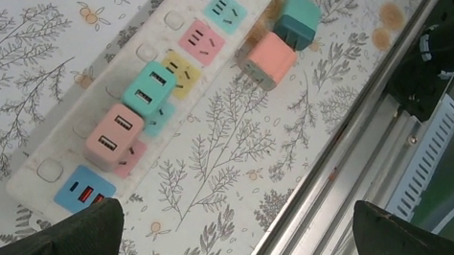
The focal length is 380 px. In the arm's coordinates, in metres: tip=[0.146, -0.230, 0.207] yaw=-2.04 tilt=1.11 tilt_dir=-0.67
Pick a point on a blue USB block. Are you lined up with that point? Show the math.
Blue USB block: at (297, 24)
Spot straight below the gripper: (156, 224)
Error right in the image ≈ 0.132 m
Error up in the image ≈ 0.206 m
Image right, in the arm's axes = (cos(yaw), sin(yaw)) = (cos(-2.04), sin(-2.04)) = (-0.452, -0.892)
Image up, in the arm's axes = (-sin(yaw), cos(yaw)) = (0.892, -0.452)
Move = error right * image right + error up * image up = 0.132 * (-0.452, -0.892) + 0.206 * (0.892, -0.452) = (0.124, -0.211) m
New position = tip + move = (0.146, -0.230) + (0.124, -0.211) = (0.270, -0.441) m
Distance to move = sqrt(0.124^2 + (-0.211)^2) = 0.245 m
Lined up (within 0.02 m)? 0.245 >= 0.02, so no
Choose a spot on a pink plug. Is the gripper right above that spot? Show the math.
Pink plug: at (271, 58)
Spot straight below the gripper: (156, 224)
Error right in the image ≈ 0.101 m
Error up in the image ≈ 0.162 m
Image right, in the arm's axes = (cos(yaw), sin(yaw)) = (cos(-2.04), sin(-2.04)) = (-0.452, -0.892)
Image up, in the arm's axes = (-sin(yaw), cos(yaw)) = (0.892, -0.452)
Move = error right * image right + error up * image up = 0.101 * (-0.452, -0.892) + 0.162 * (0.892, -0.452) = (0.099, -0.163) m
New position = tip + move = (0.146, -0.230) + (0.099, -0.163) = (0.245, -0.393) m
Distance to move = sqrt(0.099^2 + (-0.163)^2) = 0.191 m
Lined up (within 0.02 m)? 0.191 >= 0.02, so no
